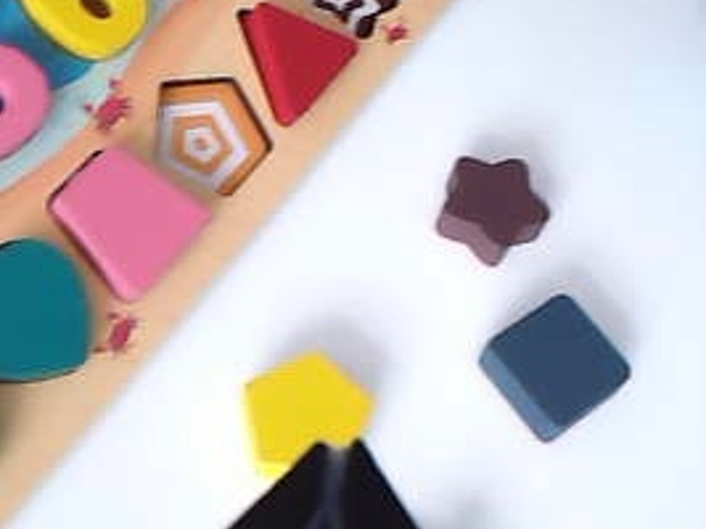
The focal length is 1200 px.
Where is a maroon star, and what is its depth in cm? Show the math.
Pixel: (490, 212)
Edge pixels: (450, 176), (538, 235)
Size in the image = sqrt((538 - 450)^2 + (235 - 176)^2) = 106 px
Real size: about 3.2 cm
Distance from the camera = focal length * real size / size in the image = 1200 * 3.2 / 106 = 36.2 cm
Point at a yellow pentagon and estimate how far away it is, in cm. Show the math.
Pixel: (308, 403)
Edge pixels: (251, 434), (359, 384)
Size in the image = sqrt((359 - 251)^2 + (434 - 384)^2) = 119 px
Real size: about 3.2 cm
Distance from the camera = focal length * real size / size in the image = 1200 * 3.2 / 119 = 32.3 cm
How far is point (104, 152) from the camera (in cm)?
31.7
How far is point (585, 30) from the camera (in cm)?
40.8
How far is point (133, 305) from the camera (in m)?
0.313
